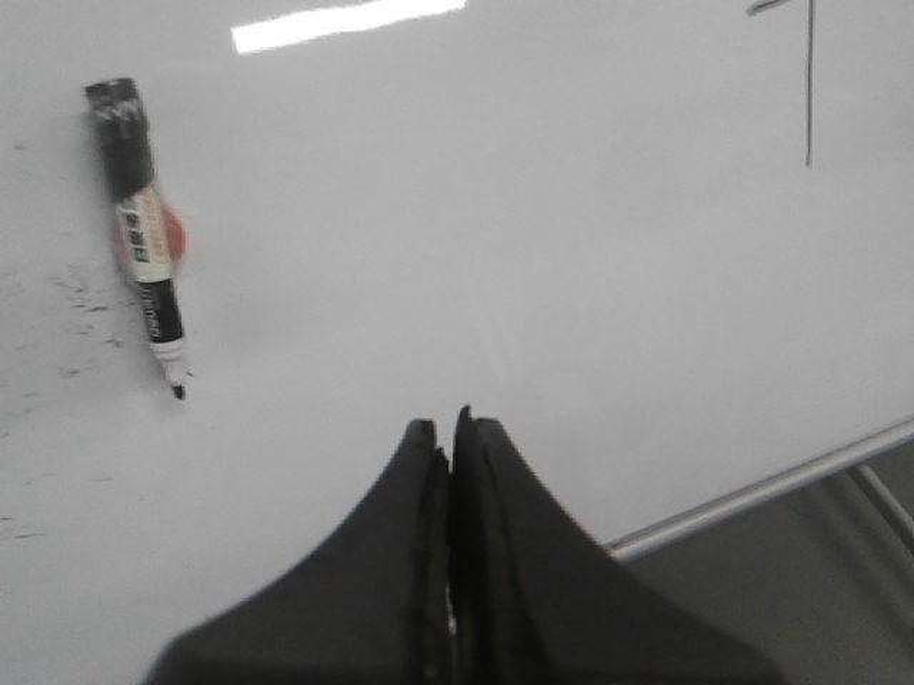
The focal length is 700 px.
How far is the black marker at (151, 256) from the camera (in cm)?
29.7
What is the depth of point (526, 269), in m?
0.39
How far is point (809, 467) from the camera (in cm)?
49.5
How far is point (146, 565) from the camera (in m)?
0.36
